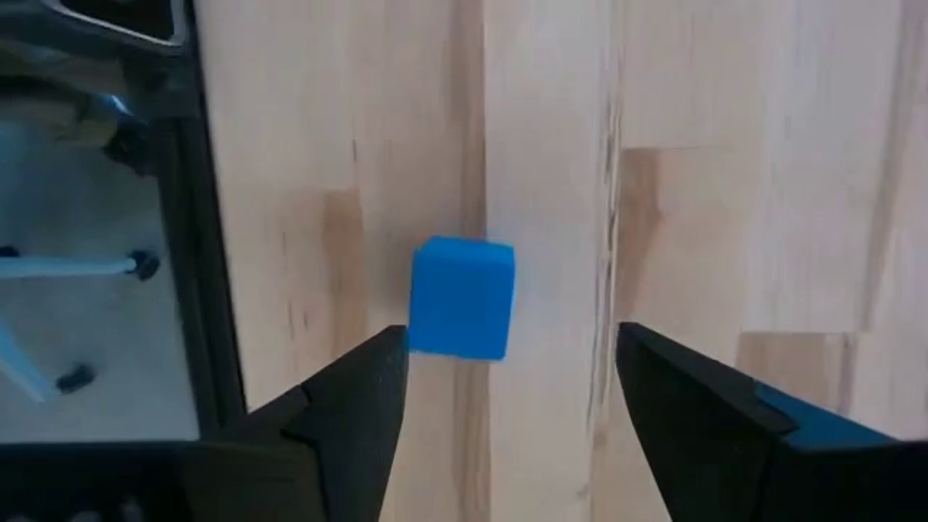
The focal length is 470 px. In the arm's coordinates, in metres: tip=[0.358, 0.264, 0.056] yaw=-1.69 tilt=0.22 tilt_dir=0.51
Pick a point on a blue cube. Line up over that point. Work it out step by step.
Blue cube: at (460, 299)
Where the gripper would land: (524, 285)
Gap right in the image ≈ -0.018 m
Gap up in the image ≈ 0.002 m
Image right, in the arm's axes = (cos(yaw), sin(yaw)) = (cos(-1.69), sin(-1.69)) = (-0.119, -0.993)
Image up, in the arm's axes = (-sin(yaw), cos(yaw)) = (0.993, -0.119)
Move = gap right × image right + gap up × image up = -0.018 × (-0.119, -0.993) + 0.002 × (0.993, -0.119) = (0.004, 0.018) m
Target = tip + move = (0.358, 0.264) + (0.004, 0.018) = (0.362, 0.282) m
Distance to move = √(0.004² + 0.018²) = 0.018 m
Lined up already (within 0.02 m)? 0.018 < 0.02, so yes
